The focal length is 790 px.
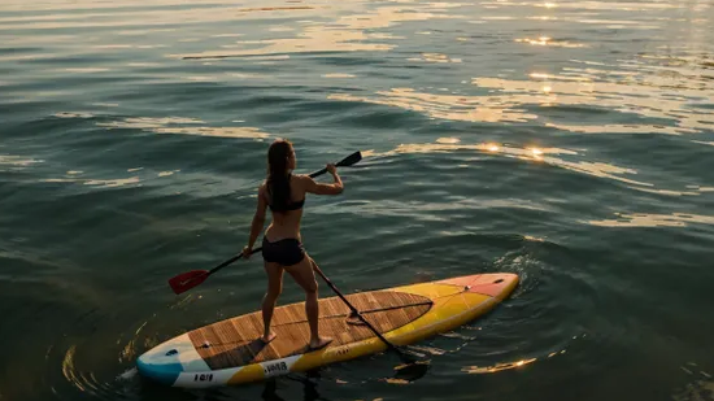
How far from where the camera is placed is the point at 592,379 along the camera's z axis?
996cm

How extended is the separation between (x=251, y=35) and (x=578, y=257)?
24208 mm

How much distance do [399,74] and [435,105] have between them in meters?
4.21

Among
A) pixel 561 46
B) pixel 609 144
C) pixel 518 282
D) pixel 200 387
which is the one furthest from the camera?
pixel 561 46

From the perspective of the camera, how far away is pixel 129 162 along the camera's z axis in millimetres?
17889

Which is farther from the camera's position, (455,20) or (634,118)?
(455,20)

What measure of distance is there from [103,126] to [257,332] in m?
11.7

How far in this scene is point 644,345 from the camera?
1071 centimetres

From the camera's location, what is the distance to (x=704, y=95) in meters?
23.2

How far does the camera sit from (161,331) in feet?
36.7

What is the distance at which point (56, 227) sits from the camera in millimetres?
14543

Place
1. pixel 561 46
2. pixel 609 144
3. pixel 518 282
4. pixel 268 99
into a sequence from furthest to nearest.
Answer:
pixel 561 46 > pixel 268 99 > pixel 609 144 > pixel 518 282

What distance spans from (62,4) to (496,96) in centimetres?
2928

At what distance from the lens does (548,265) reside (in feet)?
42.4

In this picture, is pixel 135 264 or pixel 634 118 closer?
pixel 135 264

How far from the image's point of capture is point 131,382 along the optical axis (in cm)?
998

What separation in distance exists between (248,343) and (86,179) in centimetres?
797

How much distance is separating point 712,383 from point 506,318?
9.24ft

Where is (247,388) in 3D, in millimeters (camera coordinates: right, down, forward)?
(-1363, 2341, 9978)

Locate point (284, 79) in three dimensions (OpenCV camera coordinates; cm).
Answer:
(-236, -397, 2601)

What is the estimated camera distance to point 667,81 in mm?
25192

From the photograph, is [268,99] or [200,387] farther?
[268,99]

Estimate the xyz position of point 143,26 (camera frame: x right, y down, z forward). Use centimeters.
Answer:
(-987, -805, 3671)
